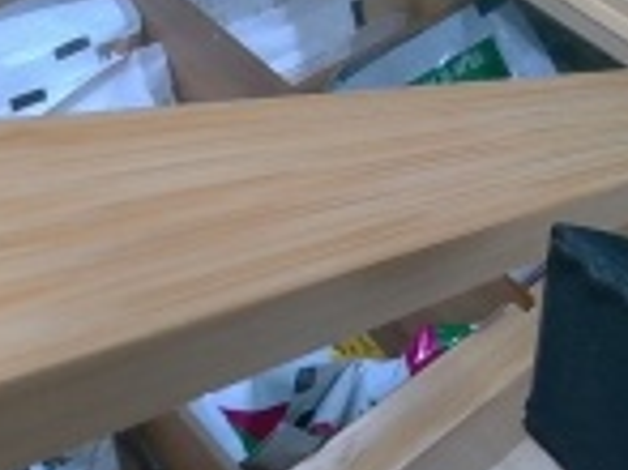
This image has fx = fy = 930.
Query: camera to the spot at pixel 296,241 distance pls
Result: approximately 92 mm
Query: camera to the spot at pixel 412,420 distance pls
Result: approximately 168 mm
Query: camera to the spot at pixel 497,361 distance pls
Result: approximately 179 mm
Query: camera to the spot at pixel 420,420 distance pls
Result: approximately 168 mm
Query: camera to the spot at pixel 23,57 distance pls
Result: approximately 222 mm
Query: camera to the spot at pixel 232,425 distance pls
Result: approximately 172 mm
